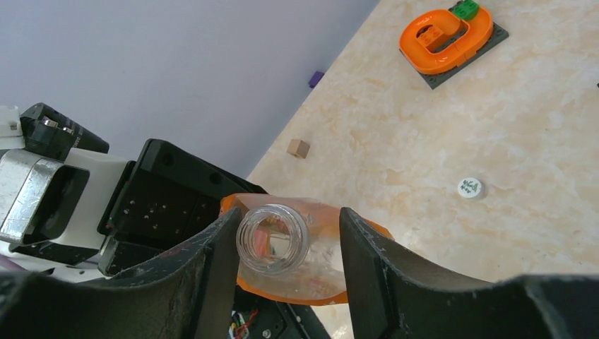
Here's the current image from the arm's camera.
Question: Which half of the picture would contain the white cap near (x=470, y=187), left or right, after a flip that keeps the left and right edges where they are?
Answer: right

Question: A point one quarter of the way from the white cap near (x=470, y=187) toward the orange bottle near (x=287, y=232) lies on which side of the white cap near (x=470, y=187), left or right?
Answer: left

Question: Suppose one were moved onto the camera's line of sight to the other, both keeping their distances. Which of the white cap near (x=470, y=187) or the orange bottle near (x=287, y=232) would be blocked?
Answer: the white cap

